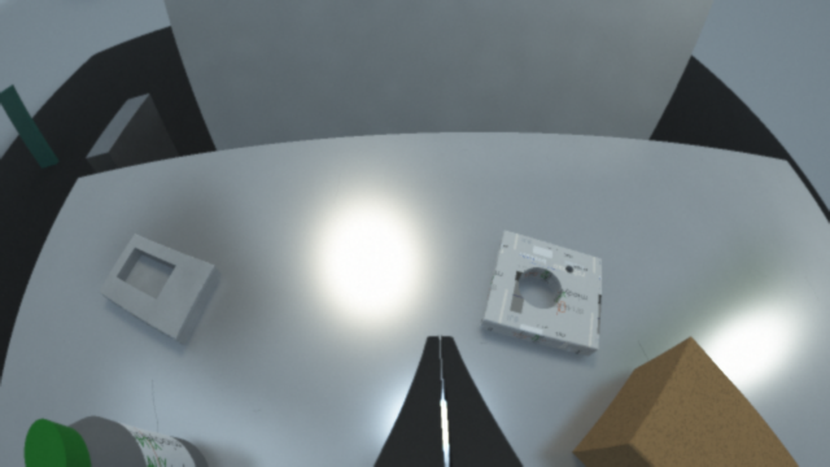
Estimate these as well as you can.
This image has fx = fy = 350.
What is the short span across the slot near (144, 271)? 2.7 cm
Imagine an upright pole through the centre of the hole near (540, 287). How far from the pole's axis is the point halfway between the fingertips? 7.2 cm
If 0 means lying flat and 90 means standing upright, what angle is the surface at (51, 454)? 0 degrees
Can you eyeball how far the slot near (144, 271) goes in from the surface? 1.0 cm
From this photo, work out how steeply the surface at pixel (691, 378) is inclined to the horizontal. 0 degrees
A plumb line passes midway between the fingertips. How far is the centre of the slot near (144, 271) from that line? 20.1 cm
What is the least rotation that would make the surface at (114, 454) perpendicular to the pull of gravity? 62 degrees
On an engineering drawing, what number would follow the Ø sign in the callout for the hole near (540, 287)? 2.8 cm
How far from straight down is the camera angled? 36 degrees
